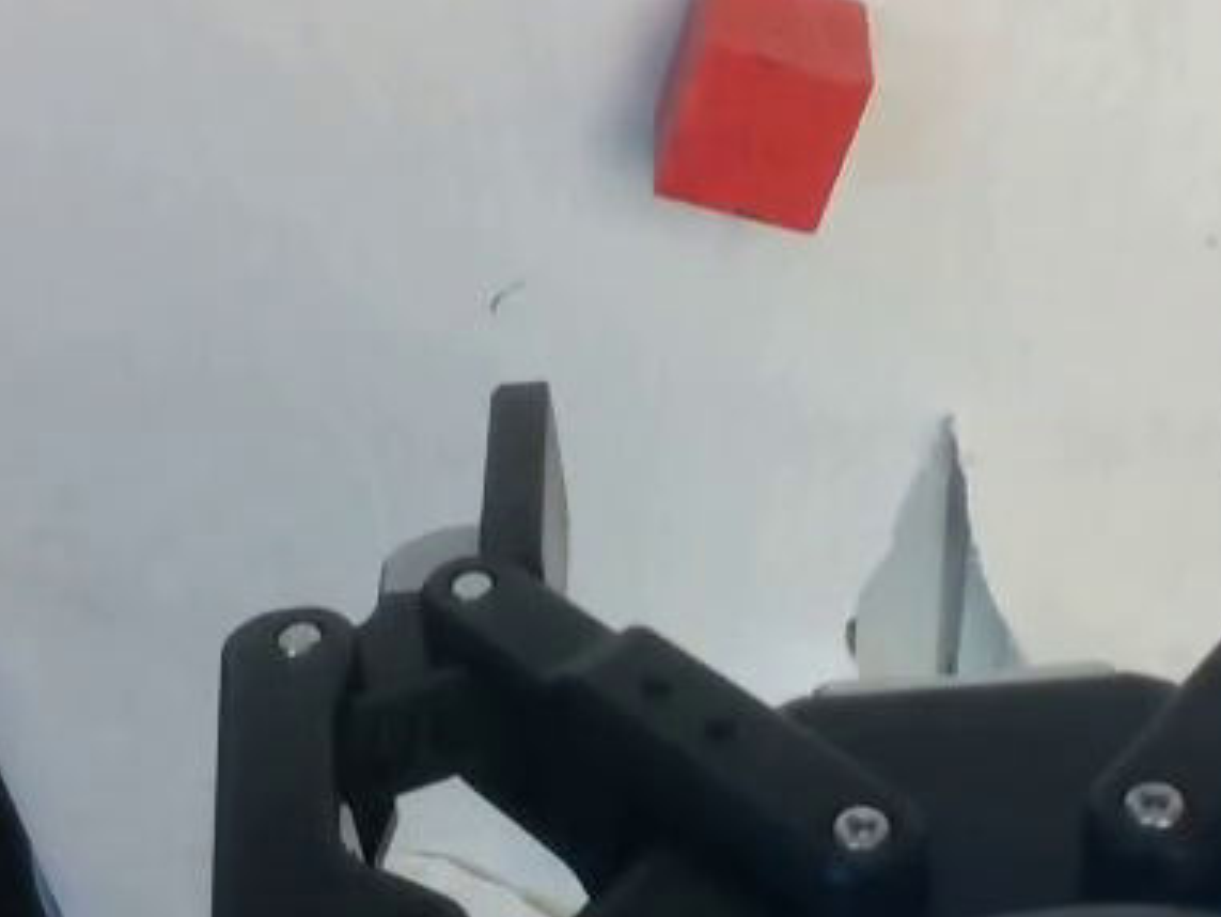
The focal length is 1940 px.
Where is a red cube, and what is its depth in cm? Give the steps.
Position in the image: (770, 78)
Edges: (670, 72), (856, 123)
Size in pixels = sqrt((856 - 670)^2 + (123 - 72)^2) = 193 px
Actual size ≈ 5.3 cm
Depth = focal length * actual size / size in pixels = 1940 * 5.3 / 193 = 53.3 cm
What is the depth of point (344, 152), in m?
0.60
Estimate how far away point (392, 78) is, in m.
0.58
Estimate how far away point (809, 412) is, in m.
0.66
